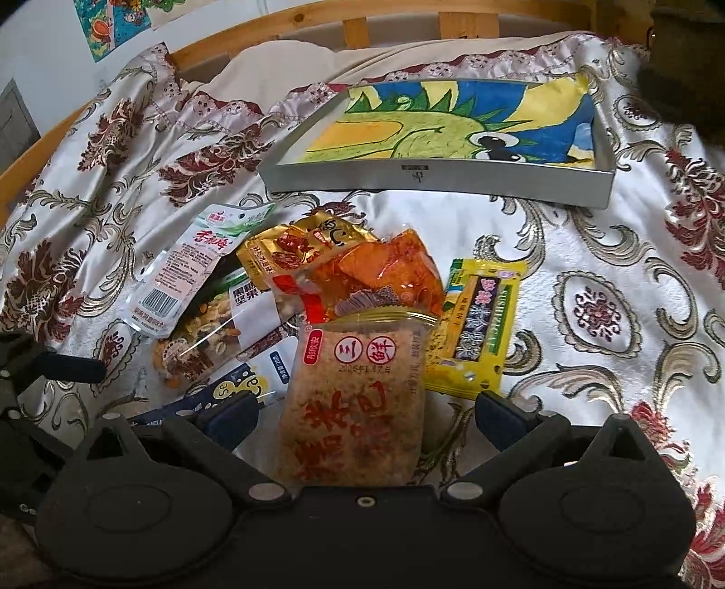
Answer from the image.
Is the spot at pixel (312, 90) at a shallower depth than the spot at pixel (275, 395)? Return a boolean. false
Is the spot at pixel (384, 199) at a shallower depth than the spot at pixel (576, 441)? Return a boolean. false
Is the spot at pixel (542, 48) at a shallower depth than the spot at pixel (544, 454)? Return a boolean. false
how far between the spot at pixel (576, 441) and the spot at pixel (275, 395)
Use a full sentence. The Euclidean distance from the spot at pixel (576, 441) to the spot at pixel (275, 395) measures 170 millimetres.
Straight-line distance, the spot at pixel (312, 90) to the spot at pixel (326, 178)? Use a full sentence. Taking depth into account, the spot at pixel (312, 90) and the spot at pixel (326, 178) are 280 millimetres apart.
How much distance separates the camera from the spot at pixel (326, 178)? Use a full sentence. From where the picture was taken, the spot at pixel (326, 178) is about 315 millimetres away.
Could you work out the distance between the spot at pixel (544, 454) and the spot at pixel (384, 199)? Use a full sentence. The distance of the spot at pixel (544, 454) from the spot at pixel (384, 199) is about 265 millimetres.
